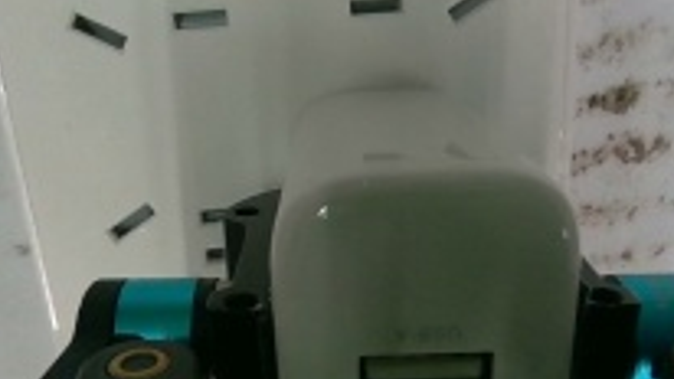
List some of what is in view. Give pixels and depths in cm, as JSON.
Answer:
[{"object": "white power strip", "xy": [286, 40], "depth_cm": 10.5}]

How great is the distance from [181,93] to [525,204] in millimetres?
57

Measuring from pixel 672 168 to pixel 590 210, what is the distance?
1.9cm

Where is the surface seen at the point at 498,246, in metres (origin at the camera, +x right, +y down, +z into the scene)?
(0.016, 0.006, 0.069)

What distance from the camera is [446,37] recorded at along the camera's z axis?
10.8 centimetres

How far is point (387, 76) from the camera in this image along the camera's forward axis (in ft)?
0.356

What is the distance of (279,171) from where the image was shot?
0.109 metres

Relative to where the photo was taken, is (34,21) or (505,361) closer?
(505,361)

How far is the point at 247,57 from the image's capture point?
105 millimetres

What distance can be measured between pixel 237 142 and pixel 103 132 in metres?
0.020

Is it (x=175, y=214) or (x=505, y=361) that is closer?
(x=505, y=361)

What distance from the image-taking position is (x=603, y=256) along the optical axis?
153 mm

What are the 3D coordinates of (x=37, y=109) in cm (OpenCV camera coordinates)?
(-4.3, -1.1, 10.3)

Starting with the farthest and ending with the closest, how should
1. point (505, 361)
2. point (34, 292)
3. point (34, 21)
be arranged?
1. point (34, 292)
2. point (34, 21)
3. point (505, 361)

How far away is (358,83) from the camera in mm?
108

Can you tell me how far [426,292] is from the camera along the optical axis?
0.070 metres

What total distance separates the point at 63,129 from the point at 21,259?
4.5 cm

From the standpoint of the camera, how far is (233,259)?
0.351 feet
